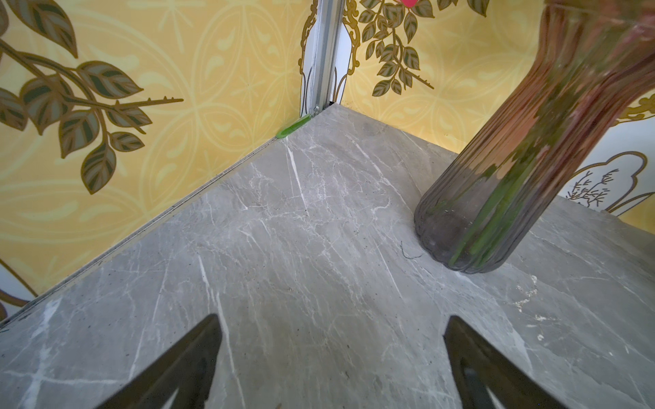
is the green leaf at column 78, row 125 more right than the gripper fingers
no
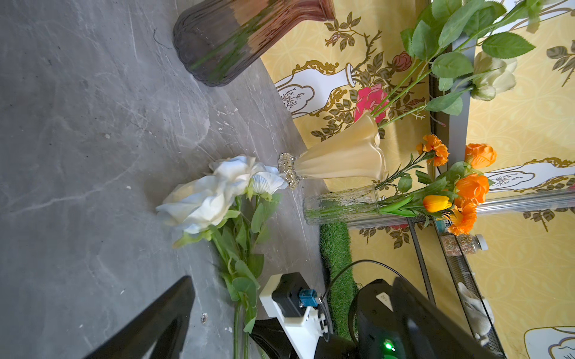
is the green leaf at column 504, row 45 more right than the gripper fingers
yes
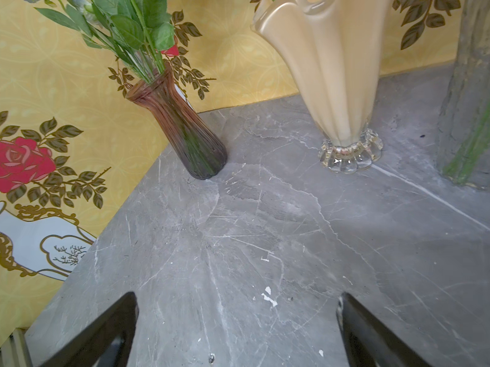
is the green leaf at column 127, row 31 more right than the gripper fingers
no
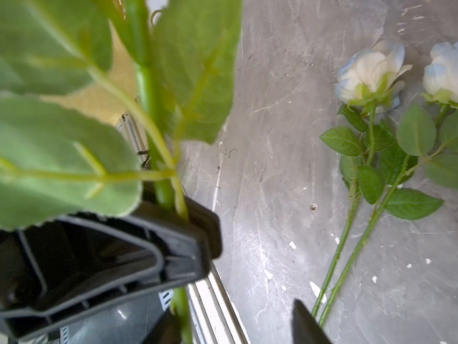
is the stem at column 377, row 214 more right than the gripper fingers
yes
